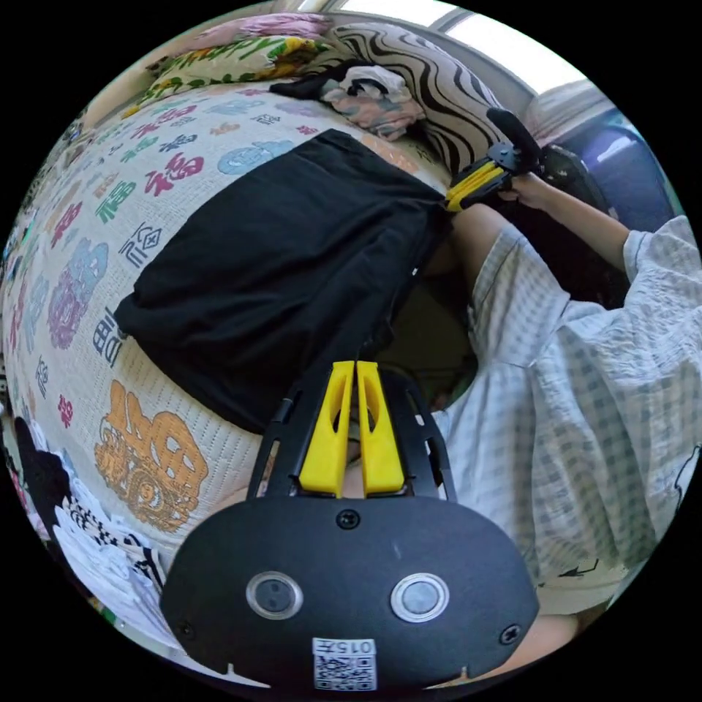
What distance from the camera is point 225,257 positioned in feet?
0.662

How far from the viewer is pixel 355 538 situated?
0.040 m

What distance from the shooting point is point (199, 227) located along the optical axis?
0.186 metres

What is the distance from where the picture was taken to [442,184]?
0.381 m

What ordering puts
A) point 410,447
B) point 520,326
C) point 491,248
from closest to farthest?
point 410,447 < point 520,326 < point 491,248

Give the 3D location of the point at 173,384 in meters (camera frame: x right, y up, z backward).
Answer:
(-0.199, -0.030, -0.173)

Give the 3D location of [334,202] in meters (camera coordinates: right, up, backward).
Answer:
(-0.030, 0.236, -0.260)

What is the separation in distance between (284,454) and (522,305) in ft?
1.165

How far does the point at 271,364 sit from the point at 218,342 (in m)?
0.064

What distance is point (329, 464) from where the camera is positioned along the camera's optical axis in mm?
66

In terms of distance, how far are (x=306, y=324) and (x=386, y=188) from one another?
0.996 ft

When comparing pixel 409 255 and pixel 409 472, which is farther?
pixel 409 255

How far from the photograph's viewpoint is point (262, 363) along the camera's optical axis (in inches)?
8.26

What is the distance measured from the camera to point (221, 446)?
0.187 metres

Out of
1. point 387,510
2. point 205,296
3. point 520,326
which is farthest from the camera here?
point 520,326

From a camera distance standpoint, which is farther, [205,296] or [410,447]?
[205,296]

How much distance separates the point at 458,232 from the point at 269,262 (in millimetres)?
387

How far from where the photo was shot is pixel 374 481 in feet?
0.198

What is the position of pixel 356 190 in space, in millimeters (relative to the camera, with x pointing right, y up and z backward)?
(4, 277, -276)

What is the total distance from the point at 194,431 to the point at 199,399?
3.7 centimetres

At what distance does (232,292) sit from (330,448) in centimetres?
21.5

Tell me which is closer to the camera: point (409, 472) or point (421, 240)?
point (409, 472)

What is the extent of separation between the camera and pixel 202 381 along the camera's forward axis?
0.184m
